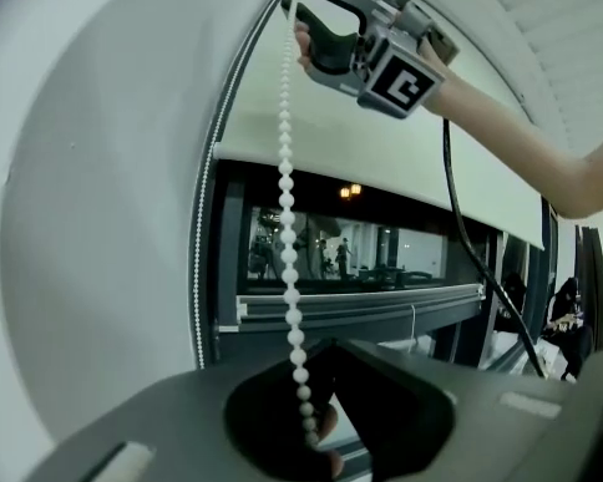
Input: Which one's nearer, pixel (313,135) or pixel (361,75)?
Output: pixel (361,75)
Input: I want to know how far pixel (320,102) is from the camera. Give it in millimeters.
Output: roughly 256 mm
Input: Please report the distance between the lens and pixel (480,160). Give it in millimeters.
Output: roughly 366 mm
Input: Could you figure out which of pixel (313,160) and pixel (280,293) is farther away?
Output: pixel (280,293)
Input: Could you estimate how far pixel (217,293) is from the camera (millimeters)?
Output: roughly 269 mm
